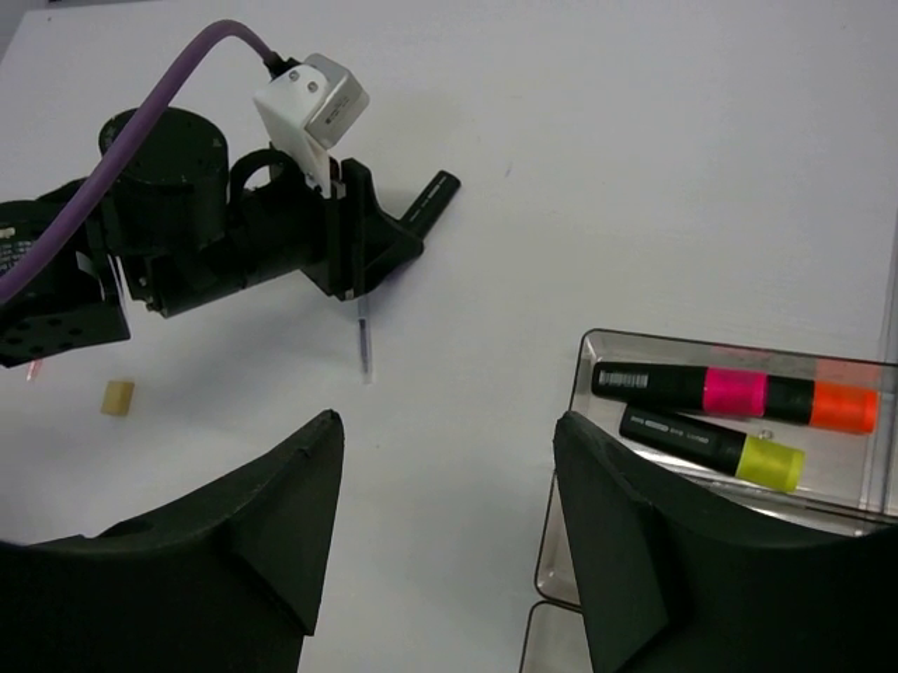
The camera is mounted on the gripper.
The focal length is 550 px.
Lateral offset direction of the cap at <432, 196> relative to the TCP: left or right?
left
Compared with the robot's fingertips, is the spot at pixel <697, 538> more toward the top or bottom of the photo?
bottom
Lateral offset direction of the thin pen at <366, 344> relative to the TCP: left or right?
left
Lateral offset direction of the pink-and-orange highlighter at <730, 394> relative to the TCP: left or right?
right
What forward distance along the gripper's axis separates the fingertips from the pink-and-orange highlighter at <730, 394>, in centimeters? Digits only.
10.7
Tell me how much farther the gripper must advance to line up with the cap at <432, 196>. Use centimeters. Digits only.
31.2
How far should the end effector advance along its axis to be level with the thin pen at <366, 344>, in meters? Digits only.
0.218
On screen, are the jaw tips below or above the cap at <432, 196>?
below
